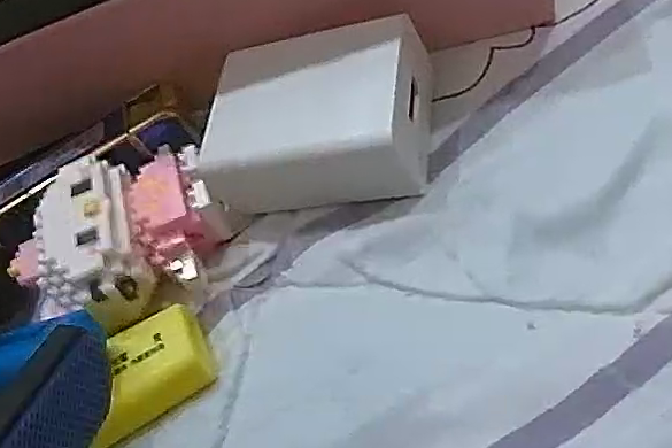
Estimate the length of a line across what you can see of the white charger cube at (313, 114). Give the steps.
Real span ≈ 4.1 cm
Endpoints: (305, 36), (324, 205)
Apparent span = √((324 − 305)² + (205 − 36)²) = 170 px
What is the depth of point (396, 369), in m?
0.135
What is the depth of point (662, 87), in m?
0.152
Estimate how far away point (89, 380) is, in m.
0.102
